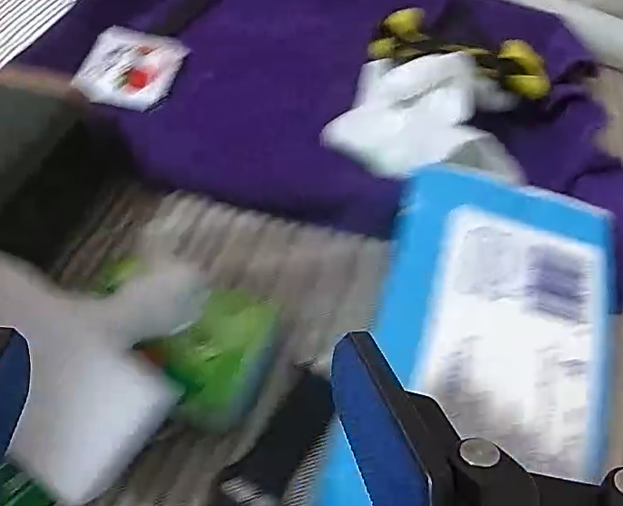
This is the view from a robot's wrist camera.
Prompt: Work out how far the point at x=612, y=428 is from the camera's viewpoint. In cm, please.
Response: About 22.6 cm.

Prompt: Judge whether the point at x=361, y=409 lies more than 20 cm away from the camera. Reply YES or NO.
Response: NO

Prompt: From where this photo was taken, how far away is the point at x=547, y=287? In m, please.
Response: Roughly 0.193 m.

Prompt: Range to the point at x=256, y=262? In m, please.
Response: 0.266 m from the camera.

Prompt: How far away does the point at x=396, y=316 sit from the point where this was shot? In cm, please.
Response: Maybe 18.5 cm.

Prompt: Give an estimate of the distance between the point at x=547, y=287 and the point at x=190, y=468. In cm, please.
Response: ~15.0 cm

